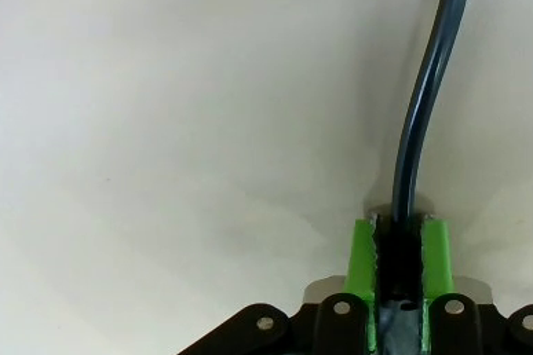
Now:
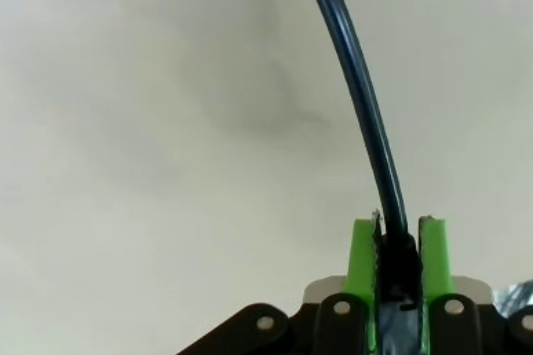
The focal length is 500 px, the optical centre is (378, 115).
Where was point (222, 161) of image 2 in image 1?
out of view
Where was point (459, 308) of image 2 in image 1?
on the gripper
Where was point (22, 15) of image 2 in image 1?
hidden
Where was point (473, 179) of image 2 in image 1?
out of view
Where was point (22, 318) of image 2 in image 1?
out of view
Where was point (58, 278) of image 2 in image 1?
out of view
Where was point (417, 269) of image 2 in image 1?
on the gripper
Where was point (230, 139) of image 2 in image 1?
out of view
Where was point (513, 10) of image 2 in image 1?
out of view
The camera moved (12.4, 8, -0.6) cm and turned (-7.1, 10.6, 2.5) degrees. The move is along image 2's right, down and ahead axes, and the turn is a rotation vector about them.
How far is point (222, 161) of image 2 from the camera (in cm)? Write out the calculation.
In image 1: out of view, so can't triangulate
Depth by eye: about 22.5 cm
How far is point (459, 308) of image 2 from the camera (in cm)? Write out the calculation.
In image 1: it moves with the camera, so can't triangulate
Depth by eye: about 10.0 cm
